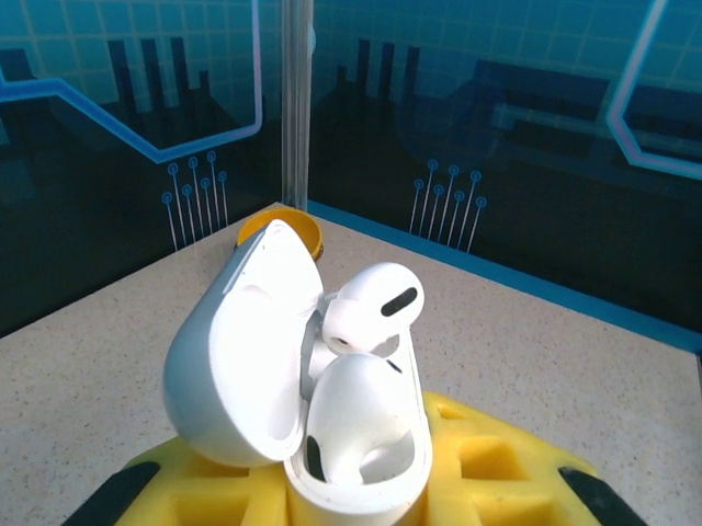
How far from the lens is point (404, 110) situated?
691 mm

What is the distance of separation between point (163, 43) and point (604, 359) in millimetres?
687

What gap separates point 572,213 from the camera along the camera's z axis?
0.623m

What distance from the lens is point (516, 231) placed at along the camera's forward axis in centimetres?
67.9

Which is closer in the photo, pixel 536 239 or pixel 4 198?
pixel 4 198

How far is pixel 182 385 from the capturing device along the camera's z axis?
50mm

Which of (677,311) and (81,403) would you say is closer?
(81,403)

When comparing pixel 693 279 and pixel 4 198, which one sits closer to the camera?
pixel 4 198

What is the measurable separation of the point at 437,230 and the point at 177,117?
17.75 inches

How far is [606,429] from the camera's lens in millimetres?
438

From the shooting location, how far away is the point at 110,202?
55.1 centimetres

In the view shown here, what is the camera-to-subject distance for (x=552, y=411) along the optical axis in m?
0.454

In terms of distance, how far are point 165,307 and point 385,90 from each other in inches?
18.58

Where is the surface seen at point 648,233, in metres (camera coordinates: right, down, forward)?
(0.410, -0.039, 0.582)

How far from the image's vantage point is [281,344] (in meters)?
0.068

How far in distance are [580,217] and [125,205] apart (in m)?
0.641

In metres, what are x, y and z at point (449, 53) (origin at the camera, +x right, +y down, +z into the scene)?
(0.143, -0.305, 0.618)

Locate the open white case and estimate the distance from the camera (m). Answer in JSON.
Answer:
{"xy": [236, 363], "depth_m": 0.053}
